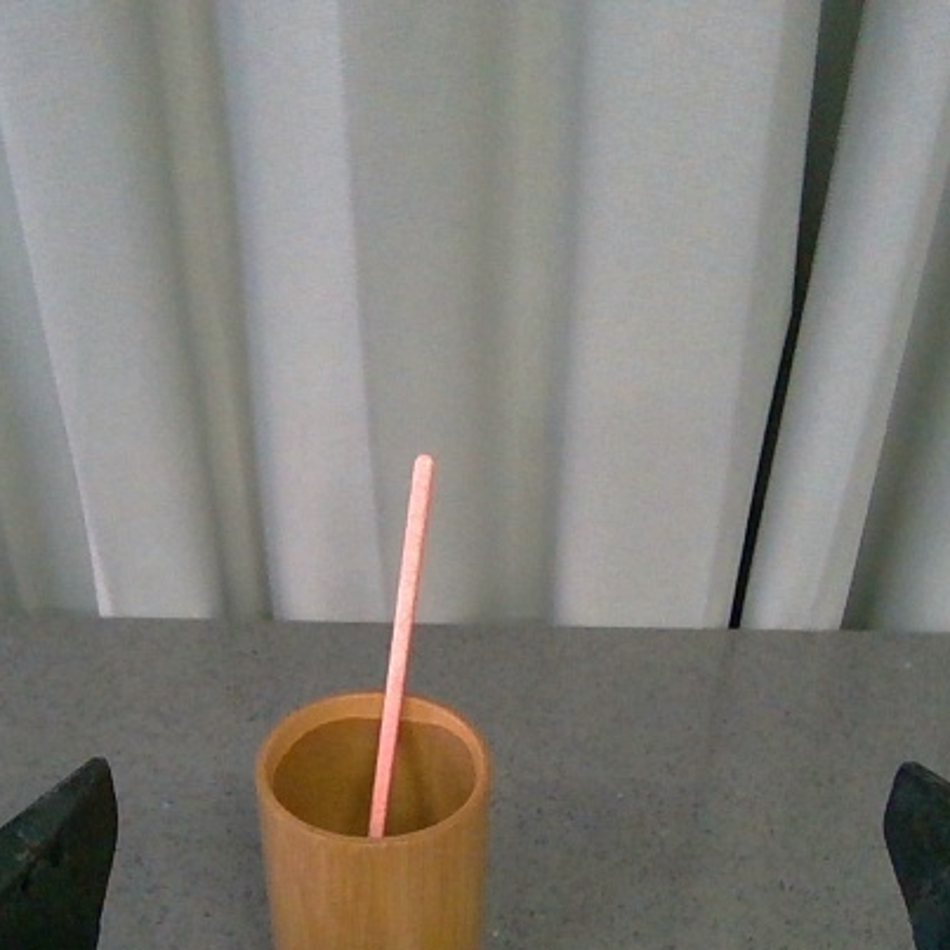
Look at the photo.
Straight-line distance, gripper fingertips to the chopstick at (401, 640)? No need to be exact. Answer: The Euclidean distance from the gripper fingertips to the chopstick at (401, 640) is 25 cm.
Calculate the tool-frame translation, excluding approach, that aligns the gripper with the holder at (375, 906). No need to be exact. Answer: To line the gripper up with the holder at (375, 906) in its own frame, it should move 2 cm left and 18 cm down.
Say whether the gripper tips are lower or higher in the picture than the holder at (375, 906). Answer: The gripper tips are higher in the picture.
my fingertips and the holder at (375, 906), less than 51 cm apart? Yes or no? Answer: Yes.
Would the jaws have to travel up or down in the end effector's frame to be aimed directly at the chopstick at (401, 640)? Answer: To aim directly at the chopstick at (401, 640), the end effector must shift, in its own frame, down.
